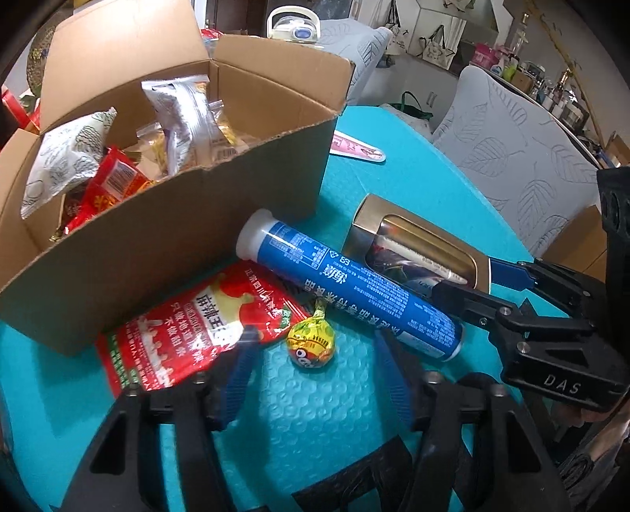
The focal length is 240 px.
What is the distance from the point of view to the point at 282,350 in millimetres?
129

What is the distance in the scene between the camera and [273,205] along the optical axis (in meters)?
0.141

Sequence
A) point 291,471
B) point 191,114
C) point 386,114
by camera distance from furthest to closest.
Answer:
point 386,114 → point 191,114 → point 291,471

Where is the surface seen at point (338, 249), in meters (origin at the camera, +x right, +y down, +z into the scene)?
(0.018, -0.012, 0.174)

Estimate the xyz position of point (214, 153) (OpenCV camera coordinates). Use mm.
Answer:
(-74, -84, 155)

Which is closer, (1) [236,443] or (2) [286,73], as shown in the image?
(1) [236,443]

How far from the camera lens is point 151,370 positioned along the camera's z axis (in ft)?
0.329

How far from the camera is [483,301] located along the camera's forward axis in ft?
0.340

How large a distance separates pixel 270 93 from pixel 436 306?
0.199 metres

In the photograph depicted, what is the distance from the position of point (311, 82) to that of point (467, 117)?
512 millimetres

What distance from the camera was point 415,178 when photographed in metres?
0.243

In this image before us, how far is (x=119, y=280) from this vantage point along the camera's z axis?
91 millimetres

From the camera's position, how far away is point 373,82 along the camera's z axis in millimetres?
1492

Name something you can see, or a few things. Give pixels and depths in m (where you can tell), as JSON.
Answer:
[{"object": "gold window box", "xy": [417, 248]}, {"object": "blue tube", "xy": [350, 287], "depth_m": 0.121}, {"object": "red sachet", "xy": [189, 327], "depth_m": 0.119}, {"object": "open cardboard box", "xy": [169, 236], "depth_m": 0.098}, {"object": "round yellow candy", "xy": [311, 342], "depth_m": 0.113}]

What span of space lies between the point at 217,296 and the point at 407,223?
12.1 centimetres

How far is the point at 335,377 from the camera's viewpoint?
125 millimetres

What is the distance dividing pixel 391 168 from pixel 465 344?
195mm

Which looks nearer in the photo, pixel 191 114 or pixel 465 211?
pixel 191 114
